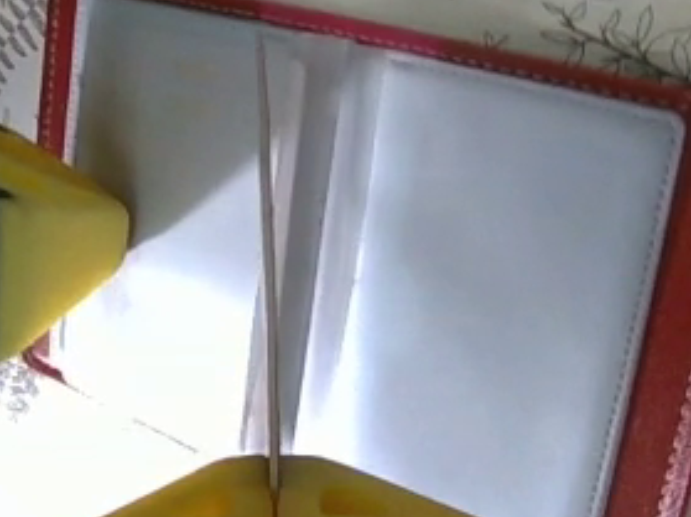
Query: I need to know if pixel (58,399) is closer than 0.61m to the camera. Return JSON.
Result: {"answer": true}
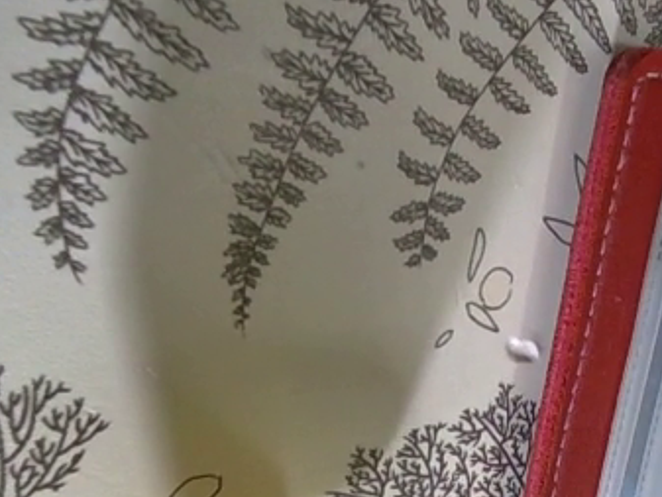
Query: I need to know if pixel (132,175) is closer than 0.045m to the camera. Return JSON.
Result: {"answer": false}
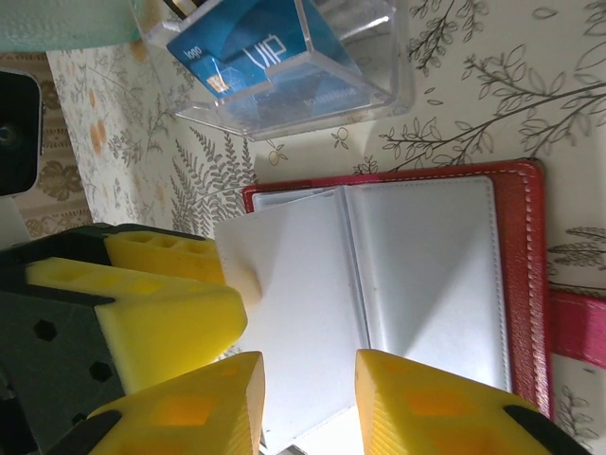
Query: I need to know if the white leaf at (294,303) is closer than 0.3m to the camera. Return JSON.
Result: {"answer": true}
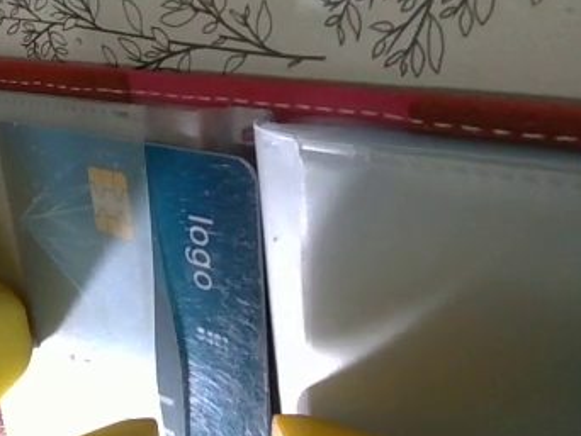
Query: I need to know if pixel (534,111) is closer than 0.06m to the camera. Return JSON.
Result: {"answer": false}
